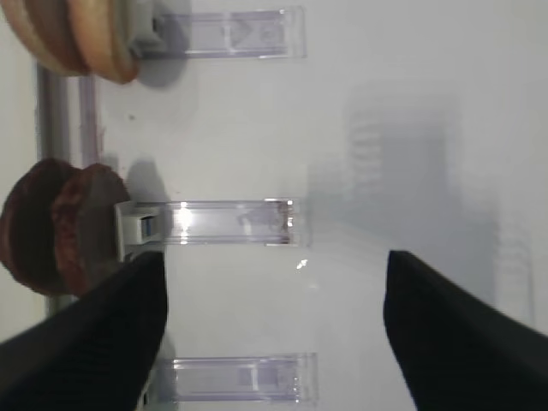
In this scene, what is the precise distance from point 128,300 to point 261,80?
0.850ft

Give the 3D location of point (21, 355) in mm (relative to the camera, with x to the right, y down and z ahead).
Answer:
(-41, 26, 67)

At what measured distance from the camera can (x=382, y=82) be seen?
32.4 centimetres

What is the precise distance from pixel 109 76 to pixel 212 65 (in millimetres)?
86

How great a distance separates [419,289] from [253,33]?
0.27m

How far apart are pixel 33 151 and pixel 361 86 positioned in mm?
262

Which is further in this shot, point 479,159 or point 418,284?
point 479,159

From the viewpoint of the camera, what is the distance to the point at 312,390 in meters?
0.34

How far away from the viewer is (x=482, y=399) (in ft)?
0.23

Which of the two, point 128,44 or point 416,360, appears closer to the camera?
point 416,360

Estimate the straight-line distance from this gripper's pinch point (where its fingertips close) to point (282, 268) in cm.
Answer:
21.4

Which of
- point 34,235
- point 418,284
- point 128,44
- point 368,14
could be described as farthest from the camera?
point 368,14

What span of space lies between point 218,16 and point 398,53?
141 mm

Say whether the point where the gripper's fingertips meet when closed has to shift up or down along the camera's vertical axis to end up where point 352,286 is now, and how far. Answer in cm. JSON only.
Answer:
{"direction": "down", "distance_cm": 5.0}

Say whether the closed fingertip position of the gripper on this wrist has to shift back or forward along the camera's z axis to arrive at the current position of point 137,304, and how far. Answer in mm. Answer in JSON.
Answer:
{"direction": "back", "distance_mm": 24}

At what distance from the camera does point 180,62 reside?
0.33 metres

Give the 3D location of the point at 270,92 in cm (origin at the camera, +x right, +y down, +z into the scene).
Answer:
(-0.5, -7.8, 32.7)

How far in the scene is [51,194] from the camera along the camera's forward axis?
269mm

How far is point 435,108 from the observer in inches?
12.75

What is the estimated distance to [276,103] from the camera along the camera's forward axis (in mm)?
327

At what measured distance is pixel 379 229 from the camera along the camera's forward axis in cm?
33.0

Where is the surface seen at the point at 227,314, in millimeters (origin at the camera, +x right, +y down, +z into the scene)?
(-39, 98, 337)

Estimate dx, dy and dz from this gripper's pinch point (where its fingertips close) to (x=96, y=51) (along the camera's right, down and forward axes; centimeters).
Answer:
(-10.5, -10.8, 12.5)

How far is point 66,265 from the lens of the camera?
0.24 meters

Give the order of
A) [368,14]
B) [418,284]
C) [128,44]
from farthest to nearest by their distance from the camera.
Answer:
[368,14] > [128,44] > [418,284]

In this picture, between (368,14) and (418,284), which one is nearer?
(418,284)
